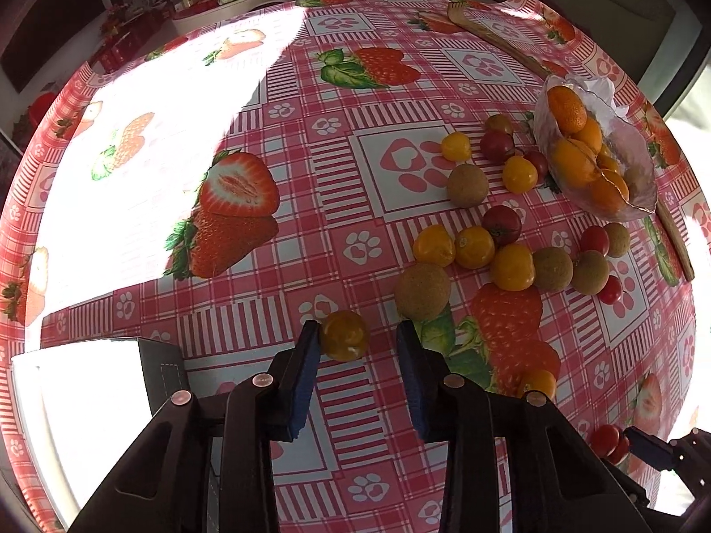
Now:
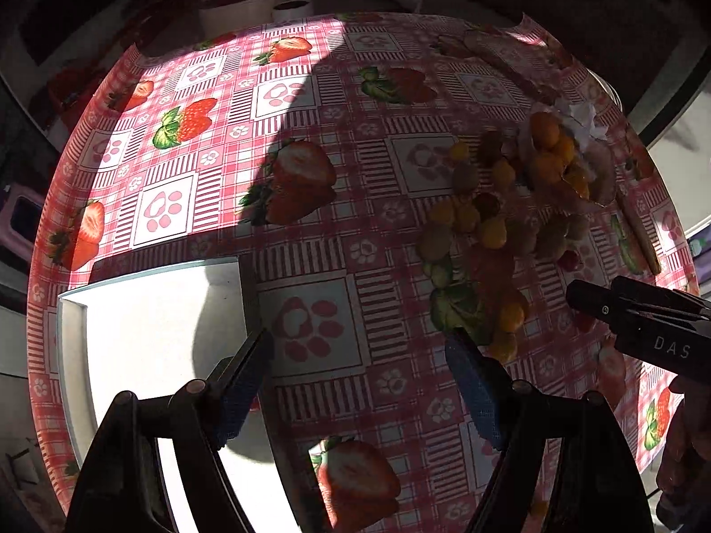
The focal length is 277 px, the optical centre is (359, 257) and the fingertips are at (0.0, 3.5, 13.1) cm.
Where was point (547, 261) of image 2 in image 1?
[582, 293]
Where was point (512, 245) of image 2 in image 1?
[539, 279]
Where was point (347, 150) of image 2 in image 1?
[297, 158]
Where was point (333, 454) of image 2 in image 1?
out of view
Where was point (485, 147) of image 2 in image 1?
[491, 138]
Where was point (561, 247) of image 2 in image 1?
[602, 273]
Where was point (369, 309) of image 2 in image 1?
[331, 399]
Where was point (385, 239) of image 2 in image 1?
[351, 291]
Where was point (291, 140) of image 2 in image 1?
[224, 153]
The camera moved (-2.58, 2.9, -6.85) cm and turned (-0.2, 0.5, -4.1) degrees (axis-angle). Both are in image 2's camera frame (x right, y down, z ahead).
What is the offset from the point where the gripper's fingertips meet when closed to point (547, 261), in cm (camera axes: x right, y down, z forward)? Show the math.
In image 1: (582, 293)
Lens distortion: too large to triangulate
Depth: about 20.2 cm
Right of the camera: about 16.5 cm
Down from the camera: about 0.3 cm
Offset = (right, down, depth) - fingertips = (16.5, 0.3, 20.2) - (0.0, 3.5, 13.1) = (16.5, -3.2, 7.1) cm
Between the fingers? no
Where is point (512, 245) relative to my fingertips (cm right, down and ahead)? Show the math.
In image 1: (539, 279)
Lens distortion: too large to triangulate
Depth: about 19.6 cm
Right of the camera: about 12.2 cm
Down from the camera: about -1.0 cm
Offset = (right, down, depth) - fingertips = (12.2, -1.0, 19.6) - (0.0, 3.5, 13.1) = (12.2, -4.5, 6.5) cm
Between the fingers? no
